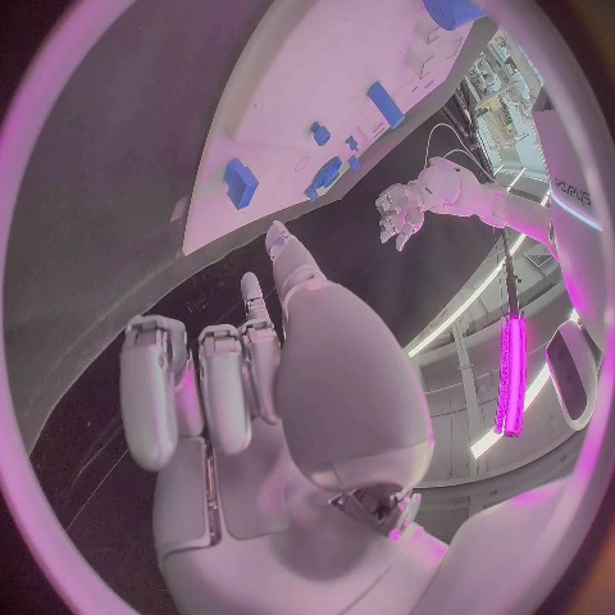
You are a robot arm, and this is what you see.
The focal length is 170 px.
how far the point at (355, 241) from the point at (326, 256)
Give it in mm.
Roughly 214 mm.
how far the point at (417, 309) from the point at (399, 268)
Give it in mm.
Roughly 325 mm.
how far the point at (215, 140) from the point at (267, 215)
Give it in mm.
Roughly 208 mm.
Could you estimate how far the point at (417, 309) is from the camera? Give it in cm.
Roughly 116.1 cm.
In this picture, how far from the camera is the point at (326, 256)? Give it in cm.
Roughly 113.9 cm.
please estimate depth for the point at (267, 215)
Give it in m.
Roughly 0.276 m.
